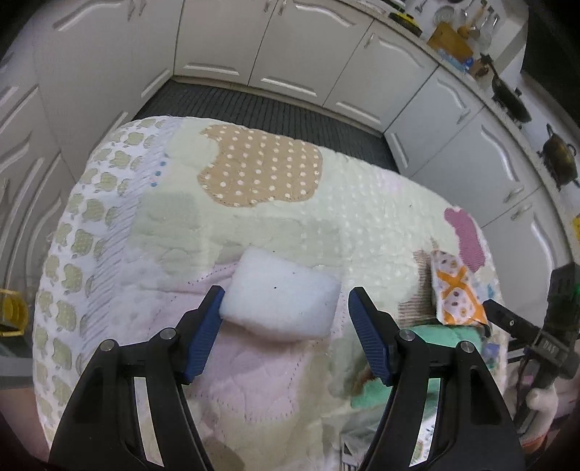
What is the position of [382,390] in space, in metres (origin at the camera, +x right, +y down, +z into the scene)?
(0.058, 0.094, 0.104)

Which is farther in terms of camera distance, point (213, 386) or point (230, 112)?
point (230, 112)

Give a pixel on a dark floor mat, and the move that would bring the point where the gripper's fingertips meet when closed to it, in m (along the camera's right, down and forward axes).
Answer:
(261,109), offset (-0.138, -0.718, 0.919)

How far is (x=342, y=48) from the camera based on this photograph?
813mm

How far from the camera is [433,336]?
12.3 centimetres

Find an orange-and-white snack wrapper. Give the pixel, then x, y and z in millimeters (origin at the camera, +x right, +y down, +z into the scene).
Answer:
(455, 290), at (143, 45, 147)

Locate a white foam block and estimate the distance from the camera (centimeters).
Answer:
(281, 299), 10.9 centimeters

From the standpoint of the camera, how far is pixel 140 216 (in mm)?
129

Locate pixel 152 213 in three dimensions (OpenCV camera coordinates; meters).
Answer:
(-0.093, -0.017, 0.134)

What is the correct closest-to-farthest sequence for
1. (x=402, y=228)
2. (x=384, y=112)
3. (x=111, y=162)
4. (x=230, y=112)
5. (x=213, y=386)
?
(x=213, y=386) < (x=111, y=162) < (x=402, y=228) < (x=230, y=112) < (x=384, y=112)

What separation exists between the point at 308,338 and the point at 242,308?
3.8cm

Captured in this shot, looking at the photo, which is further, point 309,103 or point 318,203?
point 309,103

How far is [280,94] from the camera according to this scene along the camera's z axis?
1.11 metres

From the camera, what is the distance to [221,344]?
11.5 centimetres

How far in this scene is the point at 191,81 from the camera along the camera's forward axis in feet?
3.19

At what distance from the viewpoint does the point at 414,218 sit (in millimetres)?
227

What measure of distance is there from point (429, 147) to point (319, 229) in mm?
1122

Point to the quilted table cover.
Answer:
(254, 225)

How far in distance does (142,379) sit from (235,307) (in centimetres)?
7.6

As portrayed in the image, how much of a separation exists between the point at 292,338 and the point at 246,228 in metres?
0.08

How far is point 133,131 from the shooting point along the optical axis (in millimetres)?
155
